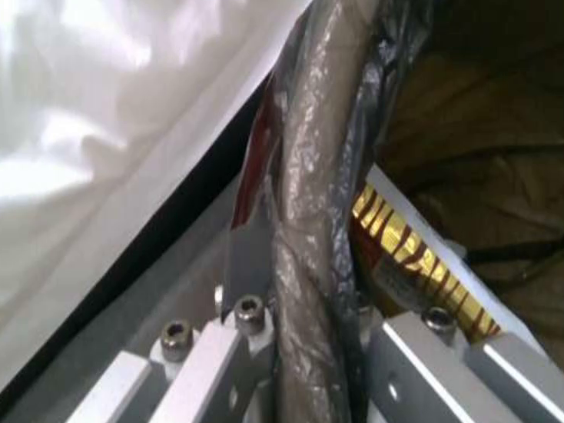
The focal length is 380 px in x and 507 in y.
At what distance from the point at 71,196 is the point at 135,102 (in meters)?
0.069

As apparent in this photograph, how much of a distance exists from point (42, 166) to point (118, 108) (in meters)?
0.060

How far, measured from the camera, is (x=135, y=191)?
307mm

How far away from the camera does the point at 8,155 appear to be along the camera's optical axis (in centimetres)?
22.5

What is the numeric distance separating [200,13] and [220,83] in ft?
0.186

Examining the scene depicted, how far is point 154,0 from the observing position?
263 mm

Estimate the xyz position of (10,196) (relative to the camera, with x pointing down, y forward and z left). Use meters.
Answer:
(-0.007, 0.229, 0.178)

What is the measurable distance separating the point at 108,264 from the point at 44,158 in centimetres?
10.2

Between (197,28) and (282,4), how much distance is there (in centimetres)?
10.6

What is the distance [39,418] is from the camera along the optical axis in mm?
360

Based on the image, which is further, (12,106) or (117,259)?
(117,259)

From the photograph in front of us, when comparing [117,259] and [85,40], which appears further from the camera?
[117,259]

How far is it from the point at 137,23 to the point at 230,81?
10.9 centimetres

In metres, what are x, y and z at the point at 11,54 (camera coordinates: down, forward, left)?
(-0.072, 0.211, 0.165)

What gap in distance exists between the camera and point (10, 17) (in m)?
0.205

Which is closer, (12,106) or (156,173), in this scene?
(12,106)

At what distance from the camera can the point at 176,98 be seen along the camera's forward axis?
0.303 meters

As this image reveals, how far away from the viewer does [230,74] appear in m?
0.349

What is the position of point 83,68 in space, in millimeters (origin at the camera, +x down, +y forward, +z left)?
(-72, 239, 133)

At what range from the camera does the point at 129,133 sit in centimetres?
27.7

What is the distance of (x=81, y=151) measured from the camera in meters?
0.253
